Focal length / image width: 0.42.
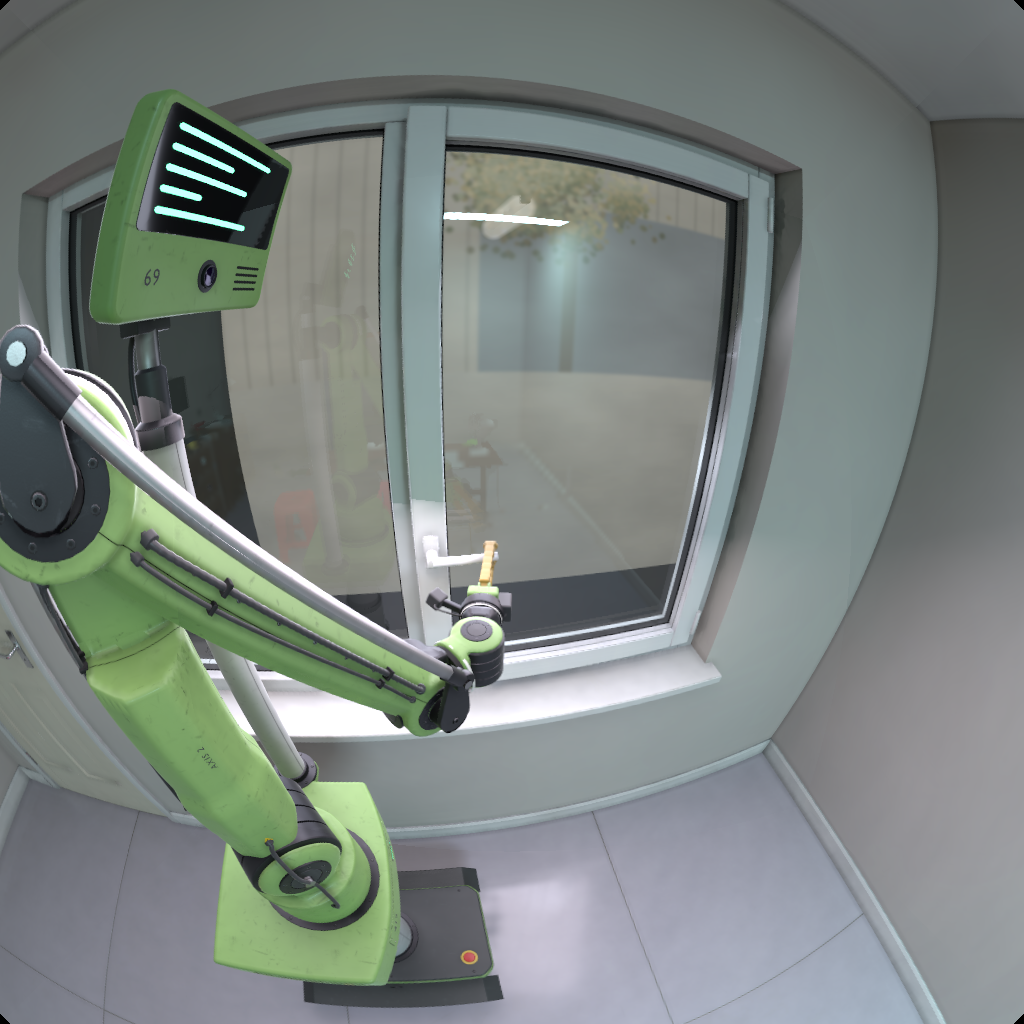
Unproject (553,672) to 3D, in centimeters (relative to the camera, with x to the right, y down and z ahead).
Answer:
(11.1, 42.8, 109.6)

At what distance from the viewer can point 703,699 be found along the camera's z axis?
1.20 metres

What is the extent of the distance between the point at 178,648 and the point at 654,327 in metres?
2.72

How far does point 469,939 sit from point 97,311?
152.1cm

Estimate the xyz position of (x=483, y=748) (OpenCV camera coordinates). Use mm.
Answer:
(-79, 655, 1074)

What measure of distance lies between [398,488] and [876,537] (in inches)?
57.33

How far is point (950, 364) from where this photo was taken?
73.0 centimetres

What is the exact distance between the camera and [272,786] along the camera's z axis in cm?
32.7

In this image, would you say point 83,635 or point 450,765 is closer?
point 83,635

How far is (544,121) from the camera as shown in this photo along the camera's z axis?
0.50 m

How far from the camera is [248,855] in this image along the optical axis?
1.033 feet

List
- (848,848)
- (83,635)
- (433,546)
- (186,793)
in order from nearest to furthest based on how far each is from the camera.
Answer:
(83,635) < (186,793) < (433,546) < (848,848)

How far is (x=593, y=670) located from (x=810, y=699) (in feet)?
3.57

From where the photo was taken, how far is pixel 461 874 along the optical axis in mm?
1069

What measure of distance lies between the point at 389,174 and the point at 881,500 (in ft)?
4.98

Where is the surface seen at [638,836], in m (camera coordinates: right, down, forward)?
(0.493, 1.265, 1.304)

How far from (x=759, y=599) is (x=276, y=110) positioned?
1.53 m

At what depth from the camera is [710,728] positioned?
1.32 meters

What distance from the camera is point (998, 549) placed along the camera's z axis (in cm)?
62.6

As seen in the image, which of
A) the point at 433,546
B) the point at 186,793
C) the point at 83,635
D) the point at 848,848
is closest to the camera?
the point at 83,635

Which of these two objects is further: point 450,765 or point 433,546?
point 450,765

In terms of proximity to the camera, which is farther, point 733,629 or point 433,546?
point 733,629

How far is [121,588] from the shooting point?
19.7cm
